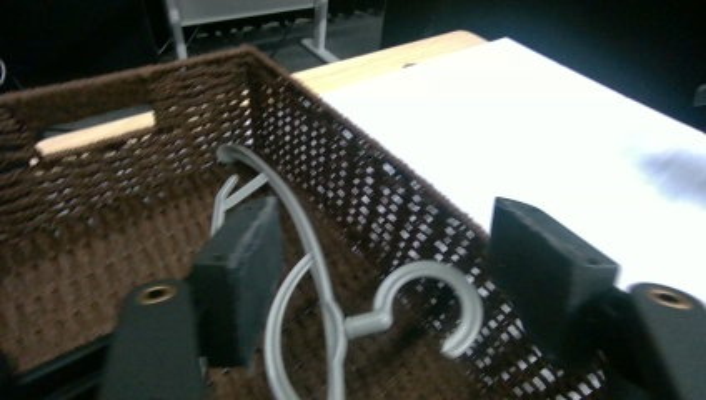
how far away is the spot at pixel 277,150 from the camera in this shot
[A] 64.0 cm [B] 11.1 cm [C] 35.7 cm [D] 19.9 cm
C
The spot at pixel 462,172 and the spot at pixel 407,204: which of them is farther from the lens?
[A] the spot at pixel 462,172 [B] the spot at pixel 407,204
A
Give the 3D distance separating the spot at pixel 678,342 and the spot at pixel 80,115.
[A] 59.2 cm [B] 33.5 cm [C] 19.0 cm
B
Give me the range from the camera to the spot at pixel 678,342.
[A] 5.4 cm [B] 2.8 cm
A
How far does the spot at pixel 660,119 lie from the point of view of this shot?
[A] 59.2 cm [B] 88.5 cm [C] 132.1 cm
A
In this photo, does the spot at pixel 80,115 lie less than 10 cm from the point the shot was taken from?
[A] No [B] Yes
A
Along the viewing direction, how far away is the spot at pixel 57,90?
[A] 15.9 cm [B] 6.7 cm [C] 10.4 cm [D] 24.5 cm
D
